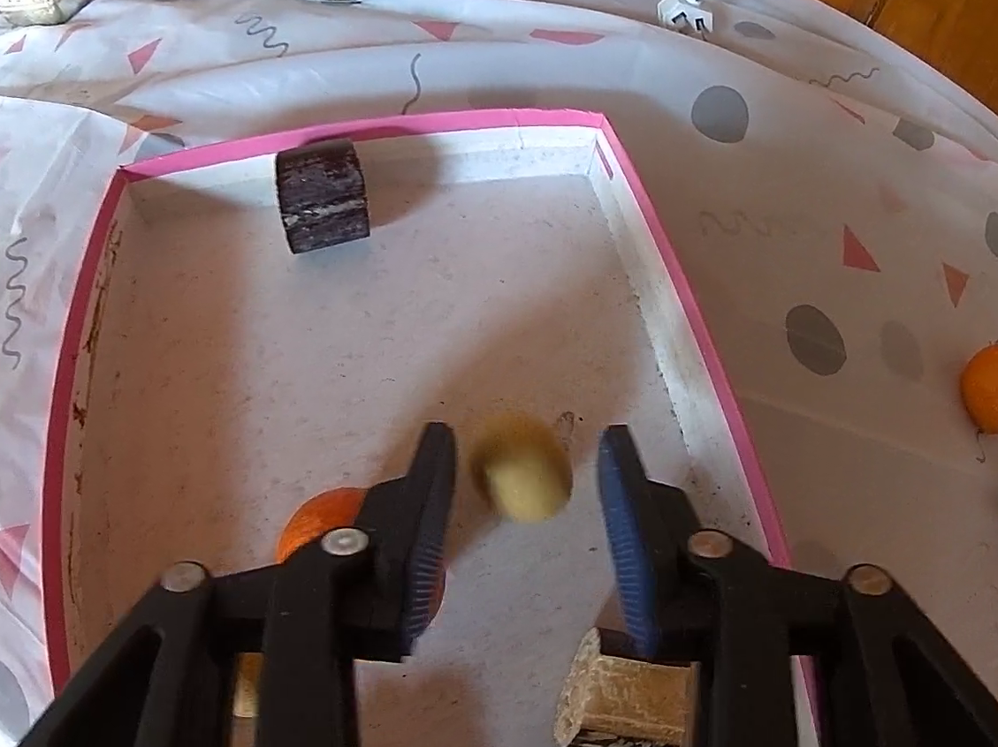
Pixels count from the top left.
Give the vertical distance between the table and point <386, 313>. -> 0.0 centimeters
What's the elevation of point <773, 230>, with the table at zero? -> 0.0 centimeters
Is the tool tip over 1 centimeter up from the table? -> yes
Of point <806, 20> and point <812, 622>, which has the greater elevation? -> point <812, 622>
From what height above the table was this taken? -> 14.9 centimeters
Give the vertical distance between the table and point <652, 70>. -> 1.8 centimeters
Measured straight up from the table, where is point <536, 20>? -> 1.7 centimeters
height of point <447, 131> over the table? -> 2.1 centimeters
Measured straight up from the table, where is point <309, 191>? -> 2.9 centimeters
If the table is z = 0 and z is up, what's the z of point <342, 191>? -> 2.8 centimeters
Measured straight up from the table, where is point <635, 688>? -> 3.1 centimeters
